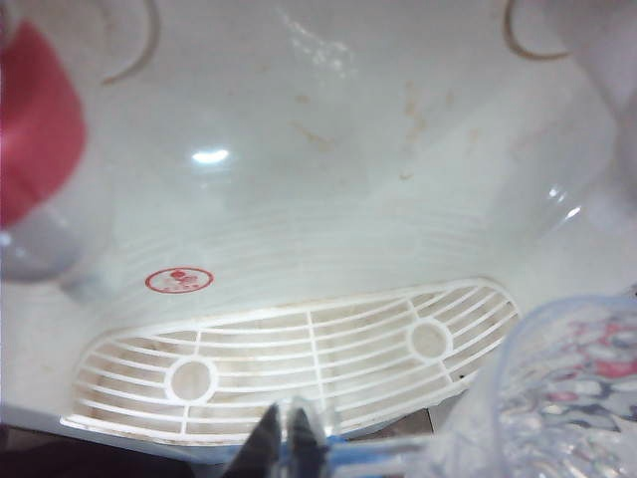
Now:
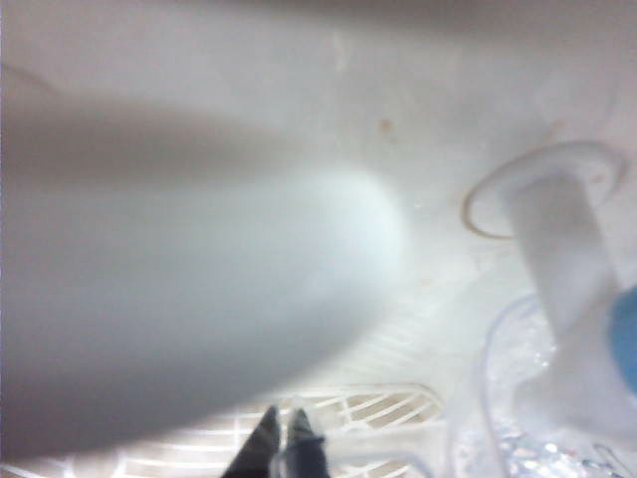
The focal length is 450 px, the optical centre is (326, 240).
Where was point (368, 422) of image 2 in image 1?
[435, 317]
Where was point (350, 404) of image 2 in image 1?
[415, 303]
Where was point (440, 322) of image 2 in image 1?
[495, 188]
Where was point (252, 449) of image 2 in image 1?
on the gripper
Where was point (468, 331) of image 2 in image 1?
[525, 196]
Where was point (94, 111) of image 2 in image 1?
out of view
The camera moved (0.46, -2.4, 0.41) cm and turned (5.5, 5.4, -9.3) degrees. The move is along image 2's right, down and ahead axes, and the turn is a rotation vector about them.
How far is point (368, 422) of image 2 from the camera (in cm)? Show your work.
Same point in image 1: (435, 317)
Lens distortion: small
Corrected for the turn = (435, 317) rotated by (-5.5, -5.4, 9.3) degrees = (376, 374)
Disparity in y = 374 − 422 = -48 px
Pixels from centre = 374 − 240 = 134 px
Depth = (focal length × move down − pixels from centre × move ahead) ÷ disparity = (450 × (-2.4) − 134 × 0.41) ÷ (-48) = (-1080 − 54.94) ÷ (-48) = -1134.94 ÷ (-48) = 23.6 cm
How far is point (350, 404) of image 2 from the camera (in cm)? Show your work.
Same point in image 1: (415, 303)
Lens distortion: small
Corrected for the turn = (415, 303) rotated by (-5.5, -5.4, 9.3) degrees = (358, 357)
Disparity in y = 357 − 404 = -47 px
Pixels from centre = 357 − 240 = 117 px
Depth = (focal length × move down − pixels from centre × move ahead) ÷ disparity = (450 × (-2.4) − 117 × 0.41) ÷ (-47) = (-1080 − 47.97) ÷ (-47) = -1127.97 ÷ (-47) = 24.0 cm
